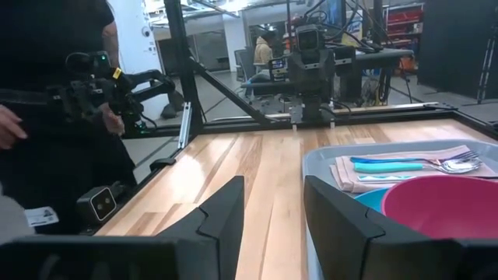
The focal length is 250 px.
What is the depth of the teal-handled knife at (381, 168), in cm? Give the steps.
True size ≈ 11.2 cm
Edge pixels: (354, 168), (422, 168)
Size in pixels = 422 - 354 = 68 px
Distance from the camera = focal length · true size / size in pixels = 250 · 11.2 / 68 = 41.2 cm
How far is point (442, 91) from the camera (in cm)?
391.0
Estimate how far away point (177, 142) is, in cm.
76.2
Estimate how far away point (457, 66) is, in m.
3.623
